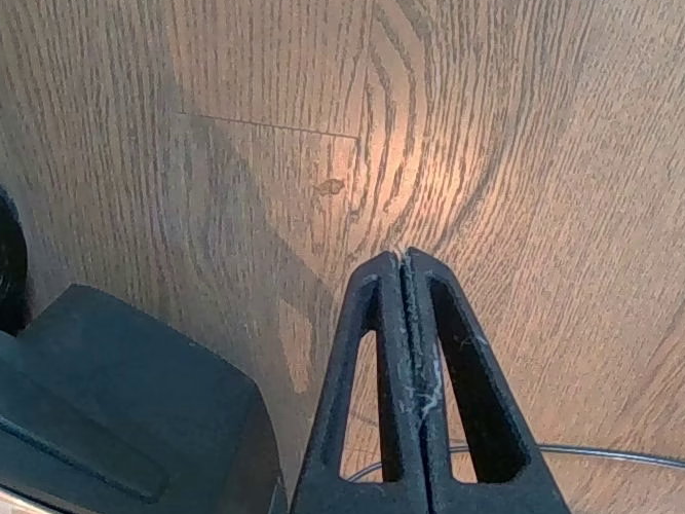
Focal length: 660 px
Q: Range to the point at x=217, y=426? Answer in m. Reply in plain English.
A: 0.463 m.
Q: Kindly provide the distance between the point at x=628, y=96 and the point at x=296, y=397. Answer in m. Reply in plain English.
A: About 0.367 m, straight-line.
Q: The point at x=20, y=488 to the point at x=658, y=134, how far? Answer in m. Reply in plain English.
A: approx 0.405 m
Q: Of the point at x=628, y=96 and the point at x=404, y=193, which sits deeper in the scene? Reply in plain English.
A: The point at x=404, y=193 is farther.
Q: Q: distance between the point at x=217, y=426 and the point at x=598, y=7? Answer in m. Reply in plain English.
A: I get 0.356 m.
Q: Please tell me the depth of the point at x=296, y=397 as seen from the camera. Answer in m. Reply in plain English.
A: 0.596 m or so.
